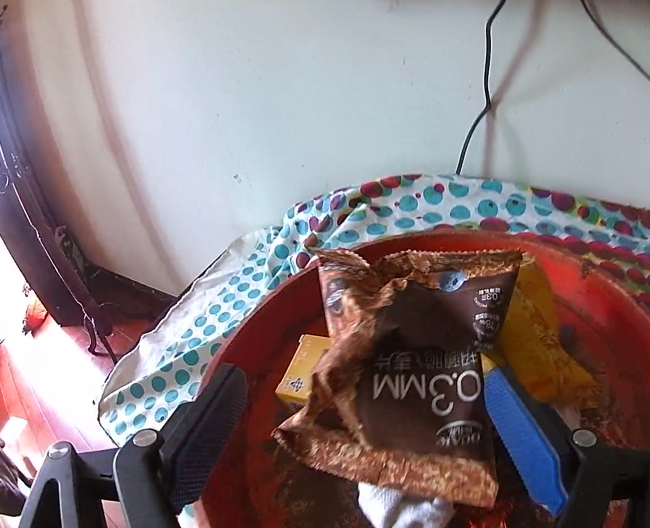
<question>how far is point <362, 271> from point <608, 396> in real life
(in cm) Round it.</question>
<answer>Around 20 centimeters.</answer>
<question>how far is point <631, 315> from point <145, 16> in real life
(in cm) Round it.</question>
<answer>Around 94 centimeters.</answer>
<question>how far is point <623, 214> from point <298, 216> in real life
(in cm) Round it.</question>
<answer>Around 45 centimeters.</answer>
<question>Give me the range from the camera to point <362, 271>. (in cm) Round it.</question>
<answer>Around 17 centimeters.</answer>
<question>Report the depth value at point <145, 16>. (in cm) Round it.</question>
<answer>Around 53 centimeters.</answer>
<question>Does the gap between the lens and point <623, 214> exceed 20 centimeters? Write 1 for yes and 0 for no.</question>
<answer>1</answer>
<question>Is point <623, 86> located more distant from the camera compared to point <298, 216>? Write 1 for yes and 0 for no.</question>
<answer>0</answer>
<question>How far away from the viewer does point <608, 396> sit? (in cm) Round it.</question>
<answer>Around 16 centimeters.</answer>
